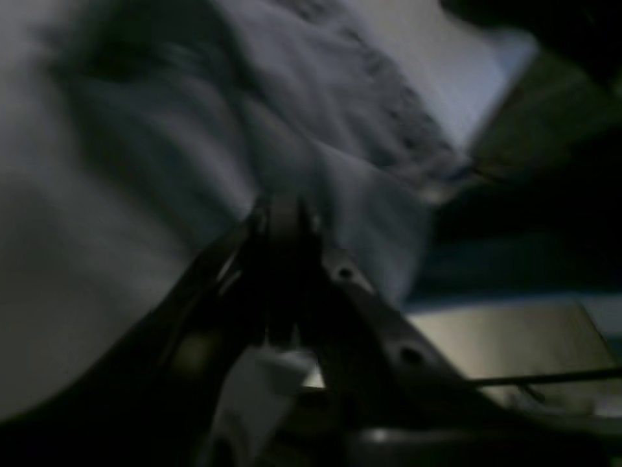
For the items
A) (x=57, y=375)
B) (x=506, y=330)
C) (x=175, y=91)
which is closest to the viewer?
(x=57, y=375)

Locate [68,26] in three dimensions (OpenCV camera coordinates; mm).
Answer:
(-130, -111, 178)

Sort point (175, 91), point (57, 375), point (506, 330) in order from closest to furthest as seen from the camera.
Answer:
point (57, 375) → point (175, 91) → point (506, 330)

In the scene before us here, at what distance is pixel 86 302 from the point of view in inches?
6.09

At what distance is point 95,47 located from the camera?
0.182 metres

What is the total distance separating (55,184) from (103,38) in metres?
0.086

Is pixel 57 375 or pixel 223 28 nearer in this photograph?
pixel 57 375

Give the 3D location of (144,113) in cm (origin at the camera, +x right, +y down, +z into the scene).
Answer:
(-9.0, -6.5, 18.4)

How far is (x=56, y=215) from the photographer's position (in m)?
0.158

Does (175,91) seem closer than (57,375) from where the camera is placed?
No

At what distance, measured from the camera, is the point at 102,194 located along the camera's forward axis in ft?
0.567

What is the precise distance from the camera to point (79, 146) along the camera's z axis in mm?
171

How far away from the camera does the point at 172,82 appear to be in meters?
0.195

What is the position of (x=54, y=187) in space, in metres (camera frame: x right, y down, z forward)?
(-0.125, -0.022, 0.161)

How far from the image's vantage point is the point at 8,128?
15.4 centimetres

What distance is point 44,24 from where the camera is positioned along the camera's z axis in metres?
0.176

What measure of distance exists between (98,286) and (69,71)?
0.377 ft

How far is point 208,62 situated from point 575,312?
292.8 centimetres

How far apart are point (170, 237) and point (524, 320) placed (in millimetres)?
2237

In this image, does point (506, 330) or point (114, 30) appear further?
point (506, 330)

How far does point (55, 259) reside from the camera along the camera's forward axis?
153mm

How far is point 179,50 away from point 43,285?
0.145 metres

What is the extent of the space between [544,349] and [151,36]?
7.964 ft
